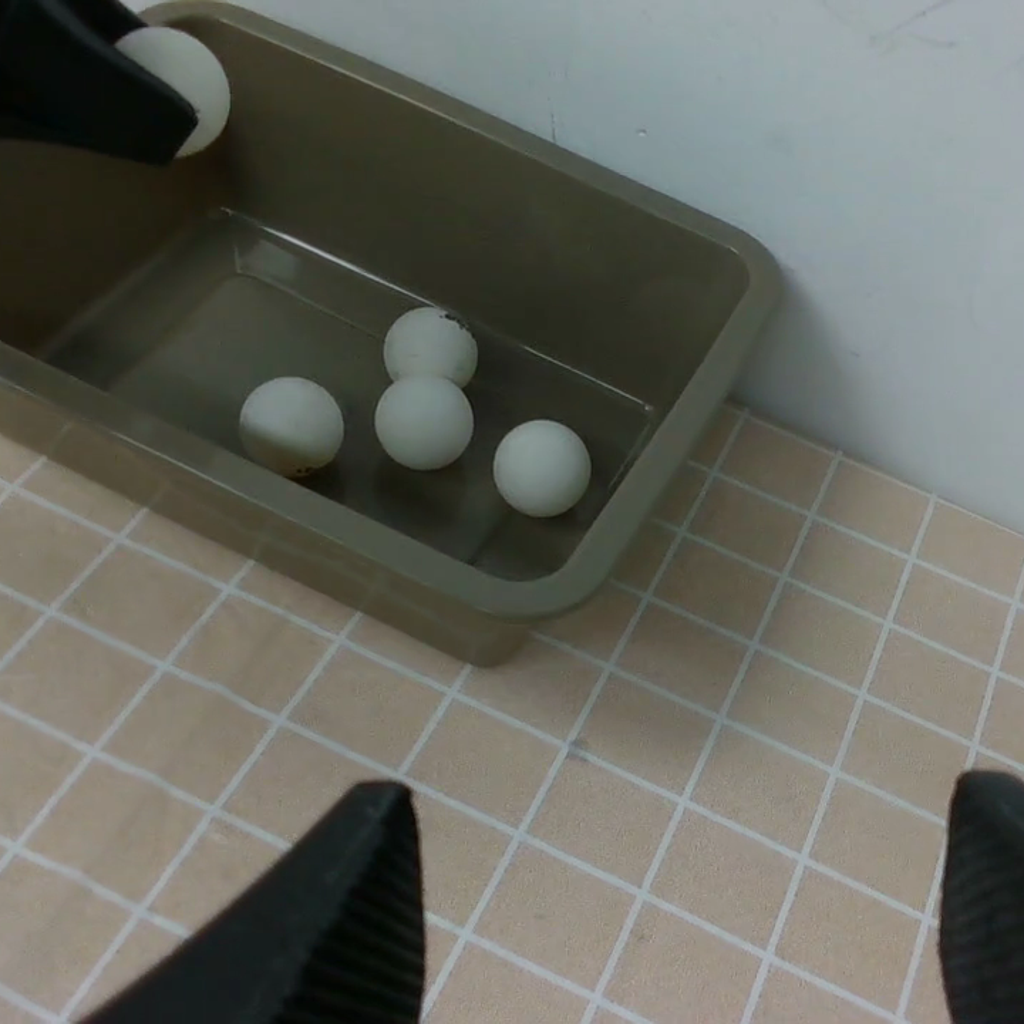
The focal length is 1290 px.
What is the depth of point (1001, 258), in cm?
51.3
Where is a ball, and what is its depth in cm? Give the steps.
Position in the image: (542, 457)
Edges: (508, 434), (576, 502)
Size in the image = √((576 - 508)² + (502 - 434)²) = 96 px
True size ≈ 4.0 cm
Distance = focal length · true size / size in the image = 1290 · 4.0 / 96 = 53.8 cm
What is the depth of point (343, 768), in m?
0.46
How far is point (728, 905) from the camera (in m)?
0.46
